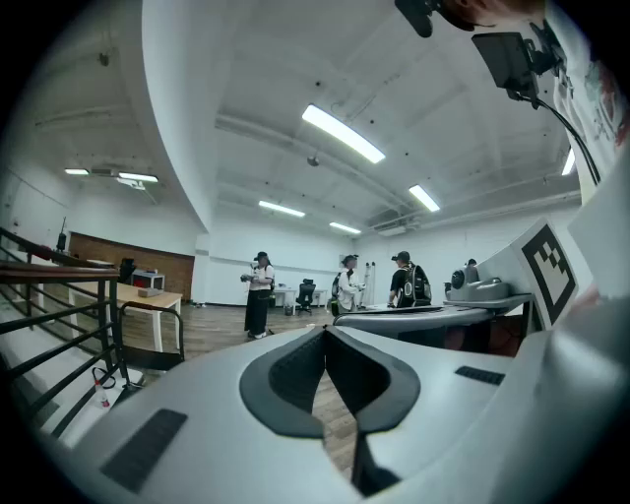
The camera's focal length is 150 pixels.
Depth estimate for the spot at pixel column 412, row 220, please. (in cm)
approximately 412.8 cm
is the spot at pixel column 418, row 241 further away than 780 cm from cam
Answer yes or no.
no
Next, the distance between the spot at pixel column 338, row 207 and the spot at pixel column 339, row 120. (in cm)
approximately 345.1 cm
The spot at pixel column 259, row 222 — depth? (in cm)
approximately 483.7 cm
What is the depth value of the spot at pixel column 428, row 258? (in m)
approximately 4.109 m
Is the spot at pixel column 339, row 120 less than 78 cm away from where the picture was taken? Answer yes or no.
no
